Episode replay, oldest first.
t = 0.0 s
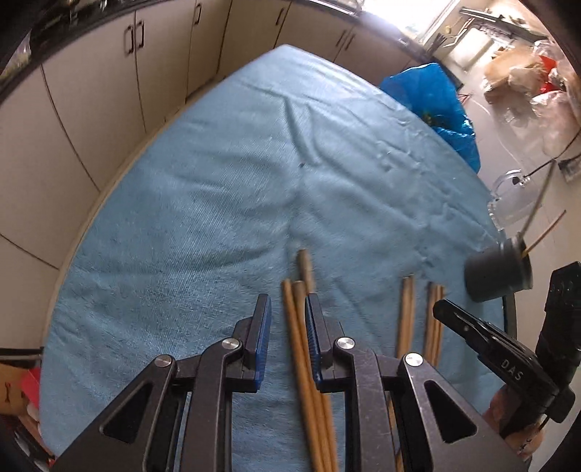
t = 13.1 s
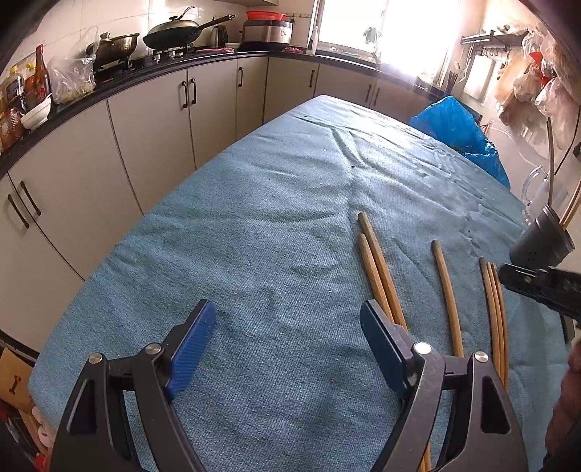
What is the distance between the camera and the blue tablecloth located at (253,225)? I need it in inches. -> 7 inches.
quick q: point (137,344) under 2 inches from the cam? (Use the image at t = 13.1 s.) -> No.
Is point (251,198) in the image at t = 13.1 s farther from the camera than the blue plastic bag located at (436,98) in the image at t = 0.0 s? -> No.
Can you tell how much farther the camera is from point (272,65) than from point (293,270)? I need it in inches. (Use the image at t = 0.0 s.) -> 4 inches.
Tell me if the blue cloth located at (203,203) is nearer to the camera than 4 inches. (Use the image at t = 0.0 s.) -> No.
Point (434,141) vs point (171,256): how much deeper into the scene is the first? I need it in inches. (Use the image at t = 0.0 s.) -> 9 inches.
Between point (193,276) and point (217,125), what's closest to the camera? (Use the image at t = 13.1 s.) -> Point (193,276).
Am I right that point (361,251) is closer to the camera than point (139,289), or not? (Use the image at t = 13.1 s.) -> No.
